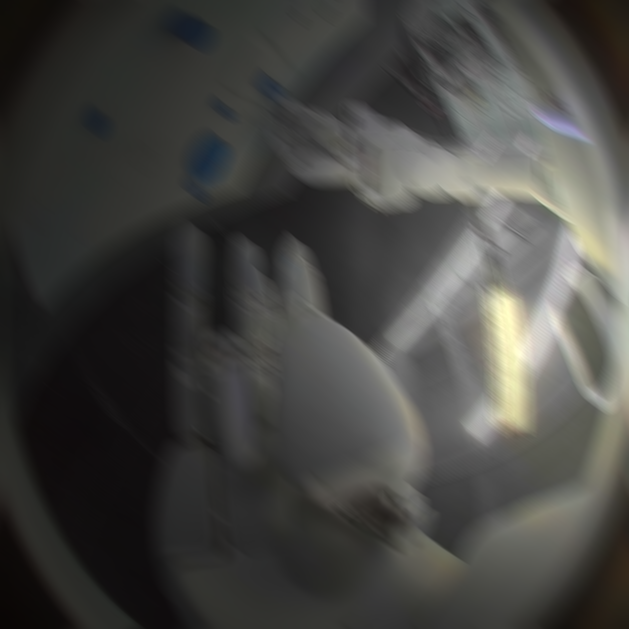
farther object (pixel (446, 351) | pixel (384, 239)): pixel (446, 351)
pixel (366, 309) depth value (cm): 132
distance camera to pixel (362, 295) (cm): 128
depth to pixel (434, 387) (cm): 233
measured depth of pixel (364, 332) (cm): 140
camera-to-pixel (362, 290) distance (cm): 126
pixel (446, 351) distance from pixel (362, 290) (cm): 219
